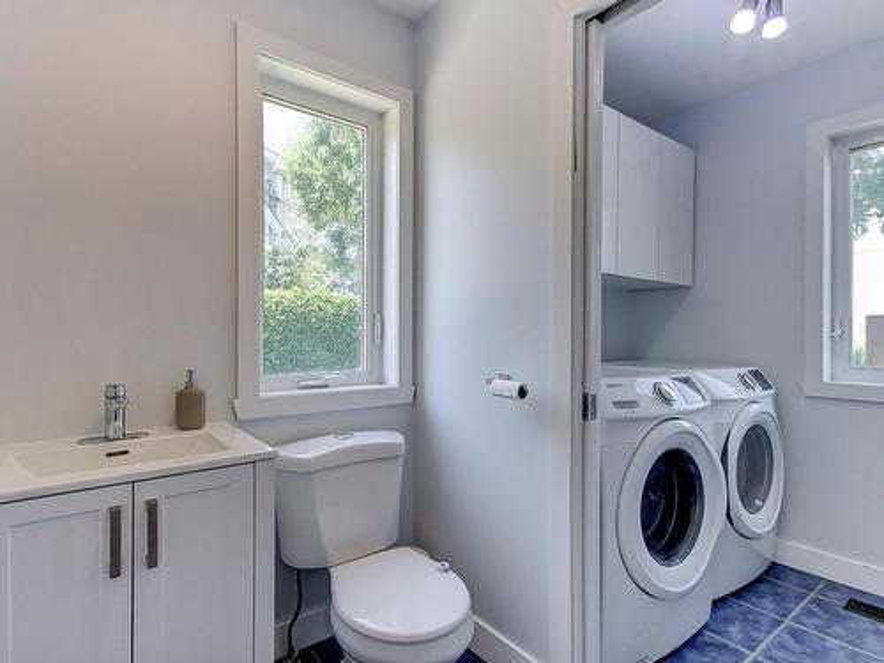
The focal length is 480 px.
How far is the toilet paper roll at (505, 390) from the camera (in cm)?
144.7
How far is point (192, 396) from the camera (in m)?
1.419
